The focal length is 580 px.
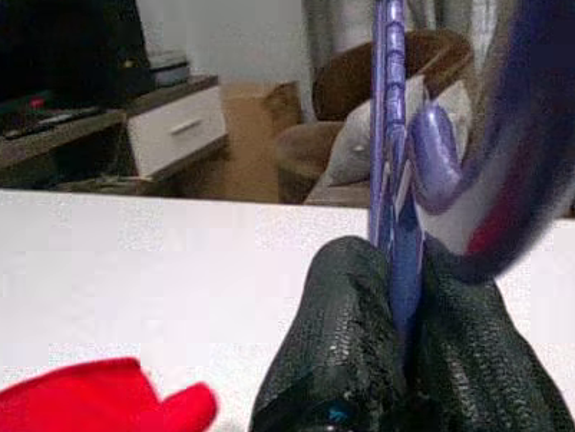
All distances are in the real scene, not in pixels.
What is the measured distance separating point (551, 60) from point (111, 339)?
454 millimetres

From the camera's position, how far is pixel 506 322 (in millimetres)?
69

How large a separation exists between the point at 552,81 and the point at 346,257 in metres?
0.035

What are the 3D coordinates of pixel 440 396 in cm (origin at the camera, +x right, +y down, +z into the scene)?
(1.7, 2.0, 6.2)

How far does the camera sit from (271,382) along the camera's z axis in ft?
0.215

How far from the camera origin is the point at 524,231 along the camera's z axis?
6.2cm

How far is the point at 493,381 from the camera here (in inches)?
2.39

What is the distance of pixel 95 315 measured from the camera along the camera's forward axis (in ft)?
1.672

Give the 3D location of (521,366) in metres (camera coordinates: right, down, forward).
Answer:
(0.026, 0.017, 0.063)

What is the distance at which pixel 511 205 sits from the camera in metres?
0.062

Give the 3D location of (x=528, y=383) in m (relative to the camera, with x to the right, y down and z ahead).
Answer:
(0.026, 0.018, 0.061)

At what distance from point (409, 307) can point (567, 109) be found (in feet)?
0.102

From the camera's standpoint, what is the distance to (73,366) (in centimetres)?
39.7

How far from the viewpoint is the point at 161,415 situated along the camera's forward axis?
0.312 m

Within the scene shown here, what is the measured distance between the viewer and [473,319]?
0.067m
